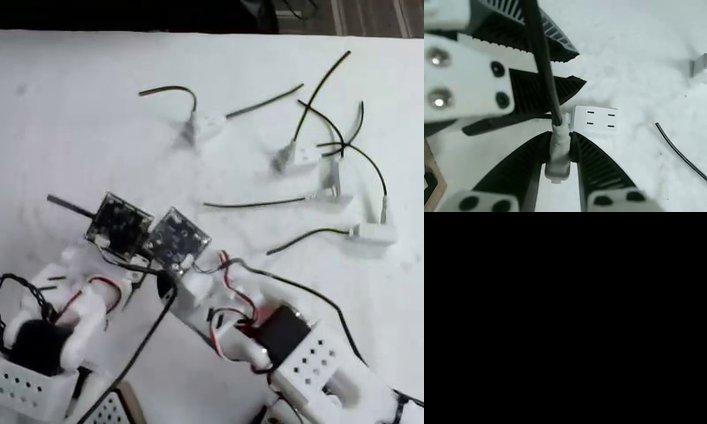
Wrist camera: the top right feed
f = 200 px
[INFO] the small white outlet socket at [594, 123] z-depth (centimeters): 21.8
[INFO] measured depth of the white plug at [558, 152] (centimeters): 11.8
[INFO] measured distance the small white outlet socket at [594, 123] to the white plug at [558, 152] (centimeters): 10.7
[INFO] estimated 3D distance, pixel [503, 186] to pixel [661, 80] (centimeters): 22.6
[INFO] range pixel [610, 167] to pixel [668, 186] (centimeters): 15.0
[INFO] depth of pixel [466, 84] (centimeters): 6.2
[INFO] camera distance pixel [655, 163] minus pixel [610, 167] (centimeters): 11.7
[INFO] distance from pixel [655, 163] to pixel [549, 86] (centimeters): 17.9
